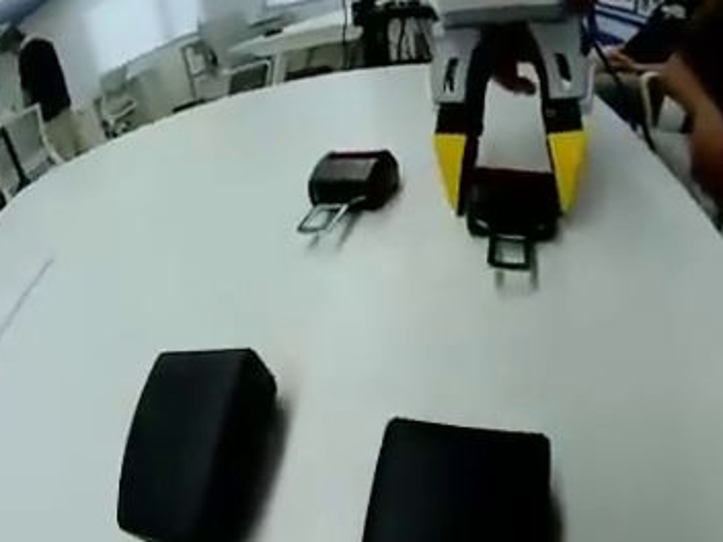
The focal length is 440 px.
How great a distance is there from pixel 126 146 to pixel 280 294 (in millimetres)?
583

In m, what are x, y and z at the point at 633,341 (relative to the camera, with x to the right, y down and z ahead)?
(0.117, 0.026, 0.159)

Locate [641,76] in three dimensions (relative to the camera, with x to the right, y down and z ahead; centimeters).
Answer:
(89.2, -73.6, 116.4)

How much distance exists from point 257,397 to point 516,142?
0.932ft

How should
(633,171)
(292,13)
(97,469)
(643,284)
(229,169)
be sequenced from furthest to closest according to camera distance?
(292,13) → (229,169) → (633,171) → (643,284) → (97,469)

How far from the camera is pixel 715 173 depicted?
584 mm

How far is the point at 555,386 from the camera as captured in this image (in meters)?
0.151

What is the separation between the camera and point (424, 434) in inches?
4.49

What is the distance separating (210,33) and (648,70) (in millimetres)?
1926

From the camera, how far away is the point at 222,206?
0.328 m

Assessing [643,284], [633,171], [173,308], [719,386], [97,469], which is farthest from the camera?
[633,171]

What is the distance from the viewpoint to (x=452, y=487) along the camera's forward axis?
0.100 m

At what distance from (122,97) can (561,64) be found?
3873mm

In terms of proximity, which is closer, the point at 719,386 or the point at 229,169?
the point at 719,386

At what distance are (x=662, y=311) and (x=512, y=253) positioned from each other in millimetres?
82

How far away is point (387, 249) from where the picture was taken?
9.36 inches

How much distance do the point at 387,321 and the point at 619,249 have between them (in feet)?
0.439

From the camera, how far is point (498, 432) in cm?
11.0

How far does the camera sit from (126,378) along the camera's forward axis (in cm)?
20.4

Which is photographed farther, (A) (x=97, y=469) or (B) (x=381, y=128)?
(B) (x=381, y=128)

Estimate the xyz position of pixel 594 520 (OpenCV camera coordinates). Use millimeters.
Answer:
(74, 78, 107)

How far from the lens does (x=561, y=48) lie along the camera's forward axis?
0.218 metres
